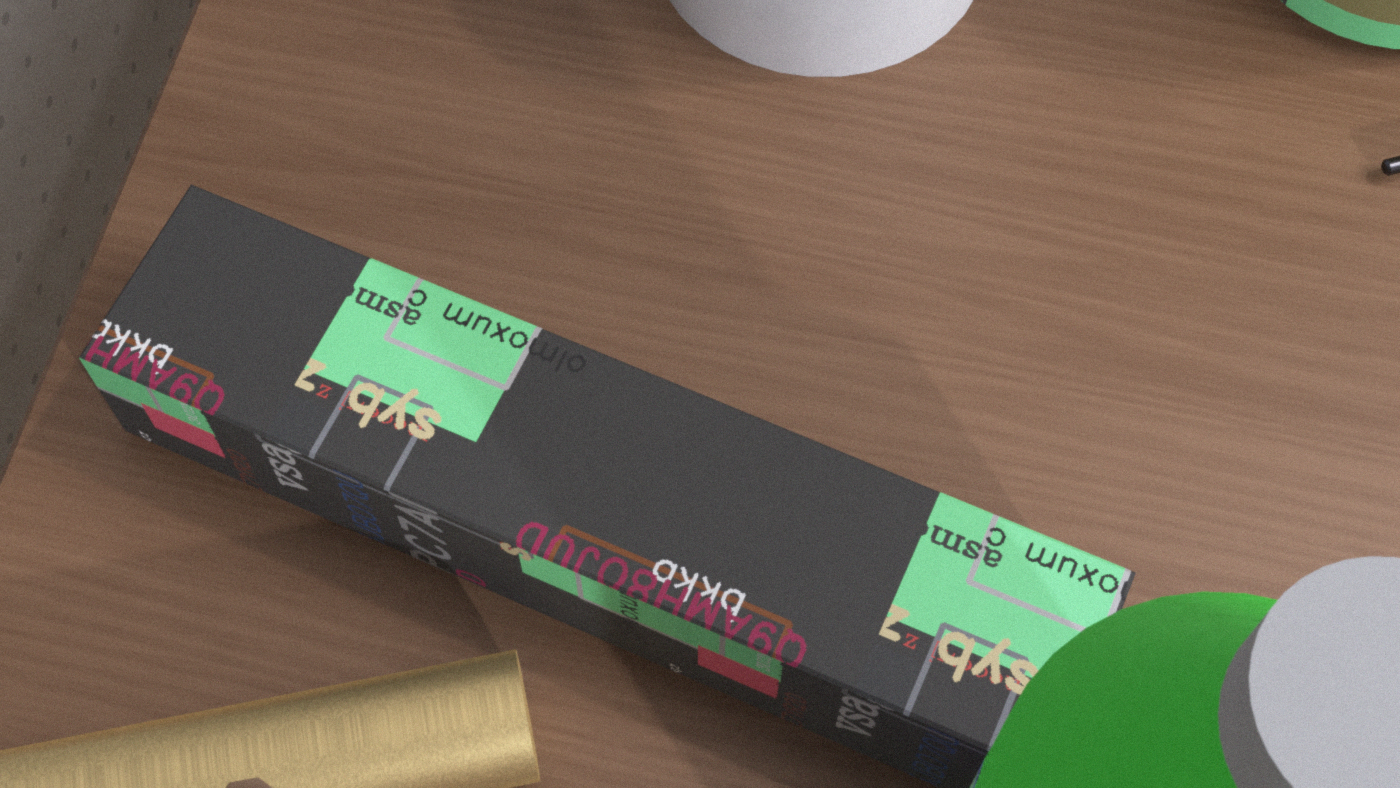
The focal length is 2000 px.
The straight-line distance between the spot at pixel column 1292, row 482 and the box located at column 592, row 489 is 156 mm.
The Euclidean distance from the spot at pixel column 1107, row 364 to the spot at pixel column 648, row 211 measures 110 mm.
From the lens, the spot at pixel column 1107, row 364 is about 447 mm away.
